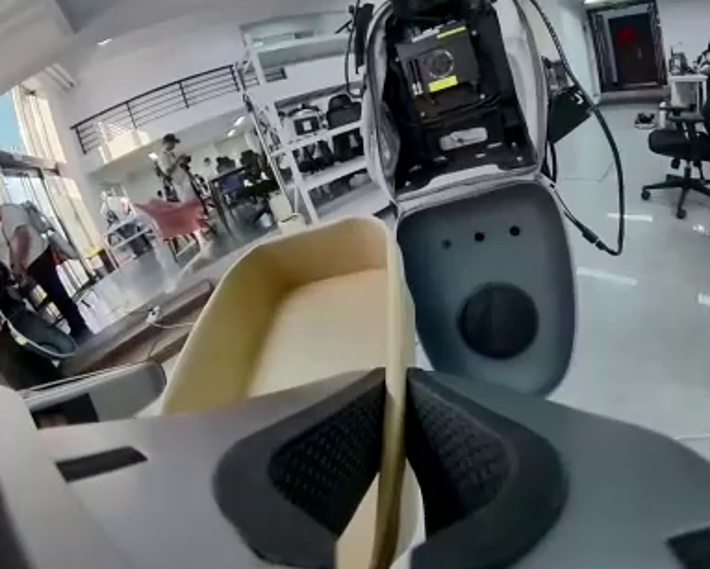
How much more remote from the camera is the point at (221, 251) than the point at (629, 336)? (Unit: metres) No need to be exact. Answer in JSON.
Answer:
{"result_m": 2.1}
Tell me how far into the scene the point at (291, 102) sits, measured from the camera. (Unit: metres) No need to be exact. Answer in JSON.
Answer:
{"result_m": 2.2}
Looking from the camera, how much further away is the point at (247, 225) than the point at (293, 221)? (Unit: metres) No need to be exact. Answer in JSON.
Answer:
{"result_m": 0.9}
For this image, determine the depth of the point at (316, 182). (Unit: metres) No need to be exact. Answer in JSON.
Answer:
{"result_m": 2.3}
